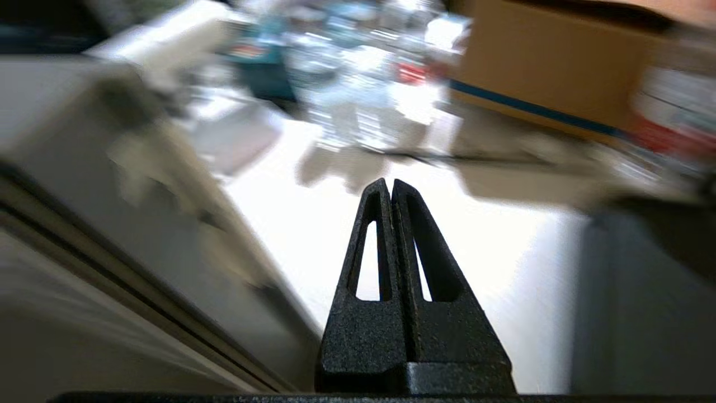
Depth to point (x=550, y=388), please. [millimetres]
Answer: about 306 mm
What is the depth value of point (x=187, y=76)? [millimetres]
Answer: about 587 mm
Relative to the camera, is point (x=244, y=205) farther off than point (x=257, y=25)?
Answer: no
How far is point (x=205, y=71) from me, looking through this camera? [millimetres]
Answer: about 621 mm
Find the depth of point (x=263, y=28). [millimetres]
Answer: about 653 mm
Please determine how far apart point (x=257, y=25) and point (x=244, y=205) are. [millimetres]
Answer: about 362 mm
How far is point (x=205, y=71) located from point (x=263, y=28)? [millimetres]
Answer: about 132 mm
